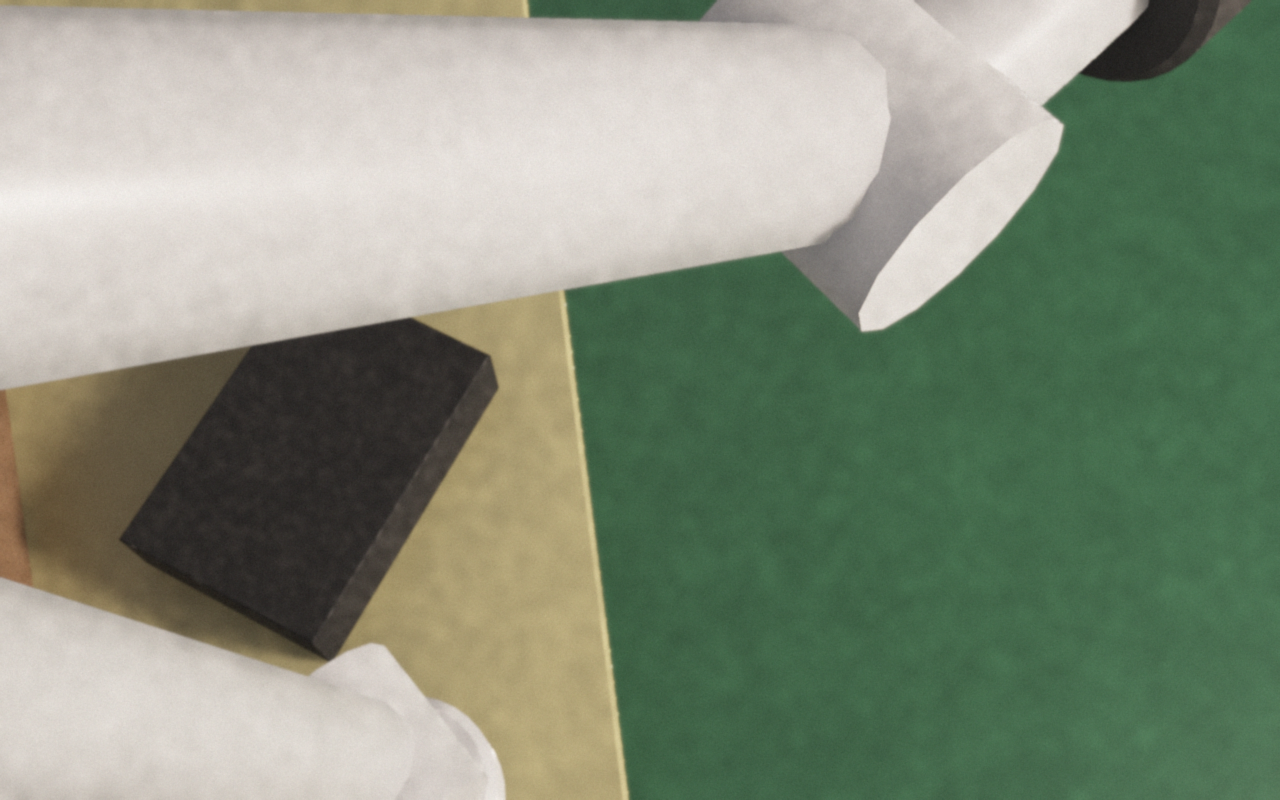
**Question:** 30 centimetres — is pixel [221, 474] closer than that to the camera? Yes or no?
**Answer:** No

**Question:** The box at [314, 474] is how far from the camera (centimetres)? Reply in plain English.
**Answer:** Estimated at 58.3 centimetres.

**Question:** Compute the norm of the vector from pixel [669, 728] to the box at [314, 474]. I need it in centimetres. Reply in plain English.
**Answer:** Roughly 66.7 centimetres.

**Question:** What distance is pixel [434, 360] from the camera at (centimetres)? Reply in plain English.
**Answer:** Maybe 60.3 centimetres.

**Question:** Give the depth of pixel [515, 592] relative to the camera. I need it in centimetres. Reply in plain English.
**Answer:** 60.1 centimetres or so.

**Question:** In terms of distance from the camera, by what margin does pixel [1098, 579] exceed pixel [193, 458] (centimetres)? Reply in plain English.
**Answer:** Estimated 64.0 centimetres.

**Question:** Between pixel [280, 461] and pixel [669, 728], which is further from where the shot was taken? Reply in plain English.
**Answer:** Pixel [669, 728], it's more distant.

